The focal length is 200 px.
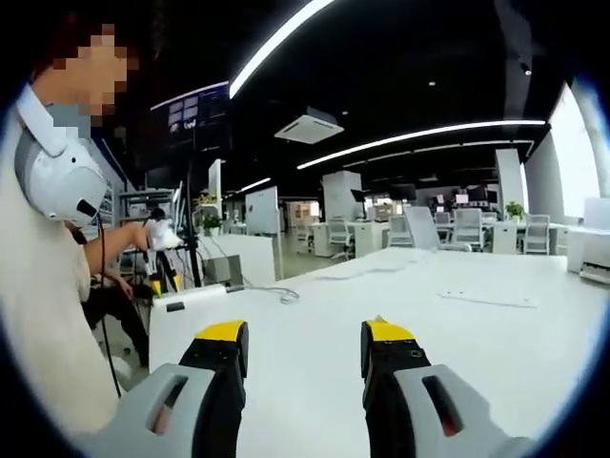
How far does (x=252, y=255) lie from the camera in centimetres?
203.6

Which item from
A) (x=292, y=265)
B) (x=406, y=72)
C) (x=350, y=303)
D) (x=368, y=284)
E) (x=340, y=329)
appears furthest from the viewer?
(x=292, y=265)

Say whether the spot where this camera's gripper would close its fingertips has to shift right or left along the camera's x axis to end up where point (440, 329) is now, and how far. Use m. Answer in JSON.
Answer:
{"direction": "right", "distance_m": 0.229}

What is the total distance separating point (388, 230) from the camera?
379.1 cm

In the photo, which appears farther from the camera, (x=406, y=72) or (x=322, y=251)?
(x=322, y=251)

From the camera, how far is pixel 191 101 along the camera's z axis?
26.75 inches

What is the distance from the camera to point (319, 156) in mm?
4790

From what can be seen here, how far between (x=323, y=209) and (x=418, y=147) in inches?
118.54

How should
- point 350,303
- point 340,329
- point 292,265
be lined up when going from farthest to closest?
point 292,265, point 350,303, point 340,329

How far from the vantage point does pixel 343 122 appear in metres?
3.312

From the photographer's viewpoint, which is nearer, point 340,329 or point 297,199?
point 340,329

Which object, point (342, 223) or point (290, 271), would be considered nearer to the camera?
point (290, 271)

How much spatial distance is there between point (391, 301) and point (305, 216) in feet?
16.280

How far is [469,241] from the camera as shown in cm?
212.4

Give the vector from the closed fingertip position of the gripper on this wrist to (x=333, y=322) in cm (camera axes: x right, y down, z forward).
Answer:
(4.4, 11.8, 22.7)

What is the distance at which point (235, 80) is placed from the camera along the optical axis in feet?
5.518

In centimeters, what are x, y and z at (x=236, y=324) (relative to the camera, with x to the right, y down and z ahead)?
(-3.8, 5.2, 9.9)

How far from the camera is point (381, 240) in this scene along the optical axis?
147.66 inches

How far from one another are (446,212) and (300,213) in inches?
155.72

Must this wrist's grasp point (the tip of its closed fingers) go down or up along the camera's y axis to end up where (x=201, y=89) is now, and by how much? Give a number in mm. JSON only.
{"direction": "up", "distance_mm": 721}

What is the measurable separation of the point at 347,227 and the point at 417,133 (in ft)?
8.163

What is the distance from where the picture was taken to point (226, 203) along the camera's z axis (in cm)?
516.7

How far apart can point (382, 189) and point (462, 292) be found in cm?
512.1

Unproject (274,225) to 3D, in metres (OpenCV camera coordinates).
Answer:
(-0.378, -0.081, 2.496)

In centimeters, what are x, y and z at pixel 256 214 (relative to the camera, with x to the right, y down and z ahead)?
(-68.7, -26.0, 285.4)

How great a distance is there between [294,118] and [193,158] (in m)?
2.586

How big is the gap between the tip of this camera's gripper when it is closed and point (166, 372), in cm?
10.2
